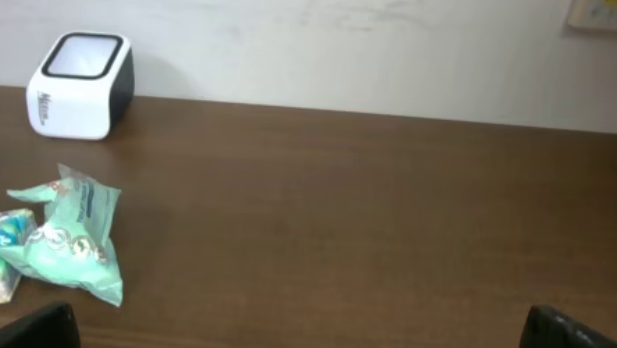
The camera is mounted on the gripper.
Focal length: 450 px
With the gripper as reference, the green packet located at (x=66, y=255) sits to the left.
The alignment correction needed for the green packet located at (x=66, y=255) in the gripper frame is 15.5 cm left and 10.9 cm down.
